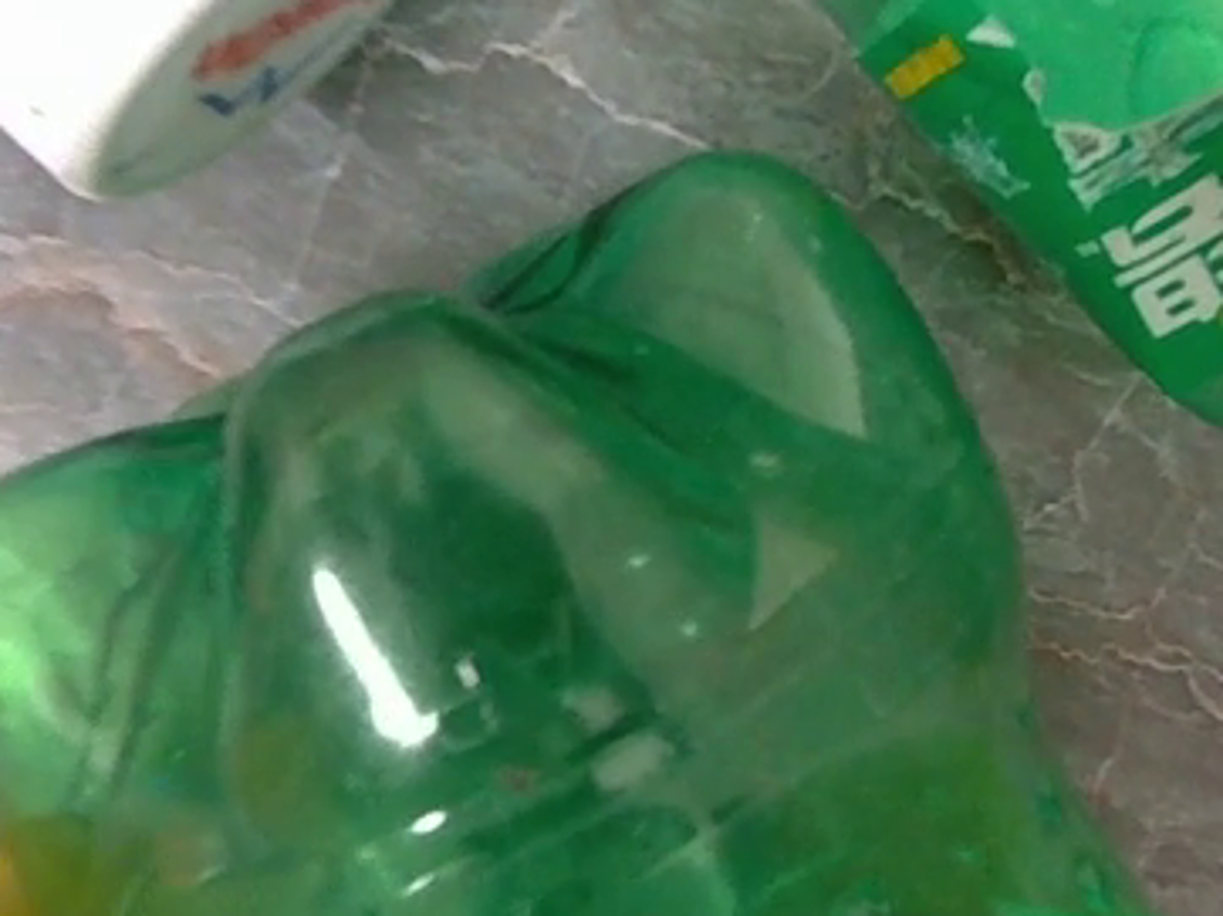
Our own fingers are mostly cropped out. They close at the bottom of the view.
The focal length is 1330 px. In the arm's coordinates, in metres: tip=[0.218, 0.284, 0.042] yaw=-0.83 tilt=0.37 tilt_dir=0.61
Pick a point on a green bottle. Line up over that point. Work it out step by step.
Green bottle: at (586, 708)
Where the gripper would land: (701, 885)
Gap right in the image ≈ -0.007 m
Gap up in the image ≈ 0.020 m
Image right, in the arm's axes = (cos(yaw), sin(yaw)) = (cos(-0.83), sin(-0.83)) = (0.675, -0.738)
Image up, in the arm's axes = (-sin(yaw), cos(yaw)) = (0.738, 0.675)
Move = gap right * image right + gap up * image up = -0.007 * (0.675, -0.738) + 0.020 * (0.738, 0.675) = (0.010, 0.019) m
Goal = tip + move = (0.218, 0.284) + (0.010, 0.019) = (0.228, 0.303) m
Distance to move = sqrt(0.010^2 + 0.019^2) = 0.021 m
Lined up already (within 0.02 m)? 0.021 >= 0.02, so no
